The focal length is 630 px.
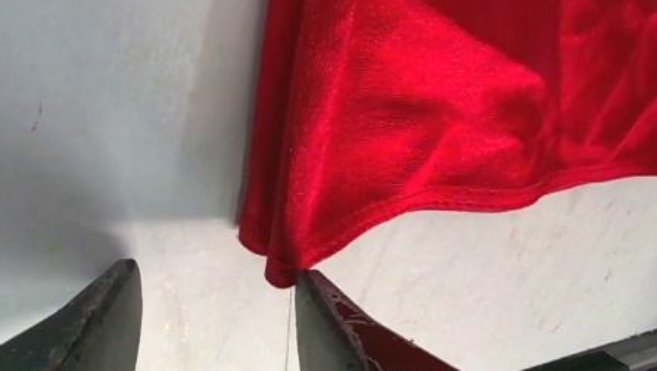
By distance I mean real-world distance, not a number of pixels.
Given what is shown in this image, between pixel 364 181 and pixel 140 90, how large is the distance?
74 millimetres

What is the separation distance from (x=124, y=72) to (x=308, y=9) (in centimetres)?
4.3

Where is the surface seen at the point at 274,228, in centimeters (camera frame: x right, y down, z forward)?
(-1.4, 1.1, 16.3)

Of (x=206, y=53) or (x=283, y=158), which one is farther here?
(x=283, y=158)

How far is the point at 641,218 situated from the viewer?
0.348 m

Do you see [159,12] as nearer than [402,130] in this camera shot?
Yes

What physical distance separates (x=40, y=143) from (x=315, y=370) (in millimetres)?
68

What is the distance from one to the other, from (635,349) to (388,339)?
0.429 metres

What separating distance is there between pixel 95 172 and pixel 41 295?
31mm

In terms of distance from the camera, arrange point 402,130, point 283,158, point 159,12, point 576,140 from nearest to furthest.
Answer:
point 159,12 < point 283,158 < point 402,130 < point 576,140

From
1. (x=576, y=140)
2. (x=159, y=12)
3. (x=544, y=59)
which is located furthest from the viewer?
(x=576, y=140)

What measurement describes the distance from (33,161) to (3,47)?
23 millimetres

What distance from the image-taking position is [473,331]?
0.288 metres

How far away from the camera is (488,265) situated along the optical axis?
26.5cm

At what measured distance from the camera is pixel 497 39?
0.188 m

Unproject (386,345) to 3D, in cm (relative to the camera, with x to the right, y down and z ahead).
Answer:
(0.8, 2.4, 9.8)

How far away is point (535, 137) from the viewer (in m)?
0.225

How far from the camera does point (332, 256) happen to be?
0.196m

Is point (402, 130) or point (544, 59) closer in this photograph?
point (402, 130)

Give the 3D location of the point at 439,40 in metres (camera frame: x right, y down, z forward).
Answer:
(0.028, -0.038, 0.174)

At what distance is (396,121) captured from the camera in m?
0.178

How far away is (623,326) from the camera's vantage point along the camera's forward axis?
0.425 metres

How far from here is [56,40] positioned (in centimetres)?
11.0
